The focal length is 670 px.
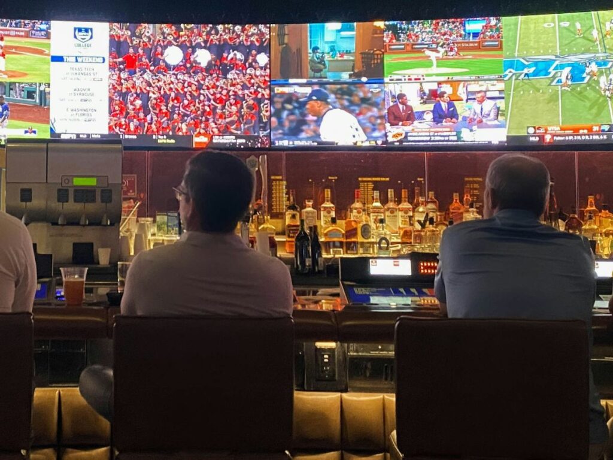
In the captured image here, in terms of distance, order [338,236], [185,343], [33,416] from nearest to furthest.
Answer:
[185,343] < [33,416] < [338,236]

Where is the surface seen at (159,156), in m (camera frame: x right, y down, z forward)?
(-0.95, -0.48, 4.31)

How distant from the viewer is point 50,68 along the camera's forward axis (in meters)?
4.12

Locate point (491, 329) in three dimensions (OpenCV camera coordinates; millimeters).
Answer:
(369, 197, 1327)

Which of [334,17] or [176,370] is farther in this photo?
[334,17]

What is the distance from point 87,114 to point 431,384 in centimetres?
335

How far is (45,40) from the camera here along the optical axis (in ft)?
13.5

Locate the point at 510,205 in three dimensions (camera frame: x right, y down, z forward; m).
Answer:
(0.55, -0.07, 1.79)

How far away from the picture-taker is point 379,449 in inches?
89.2

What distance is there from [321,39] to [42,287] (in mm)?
2339

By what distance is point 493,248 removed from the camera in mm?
1684

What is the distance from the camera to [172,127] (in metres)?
4.12

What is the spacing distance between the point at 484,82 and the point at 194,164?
286cm

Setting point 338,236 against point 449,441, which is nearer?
point 449,441

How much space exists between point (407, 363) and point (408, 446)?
0.59ft

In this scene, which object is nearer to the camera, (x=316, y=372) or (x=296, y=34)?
(x=316, y=372)

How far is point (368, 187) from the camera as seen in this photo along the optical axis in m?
4.28

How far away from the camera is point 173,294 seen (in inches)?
59.4

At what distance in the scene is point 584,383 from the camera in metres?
1.34

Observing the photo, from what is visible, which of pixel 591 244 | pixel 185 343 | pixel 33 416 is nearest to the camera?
pixel 185 343

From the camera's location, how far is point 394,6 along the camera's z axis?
4.17 m

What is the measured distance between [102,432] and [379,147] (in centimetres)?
245

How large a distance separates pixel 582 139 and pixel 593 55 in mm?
503
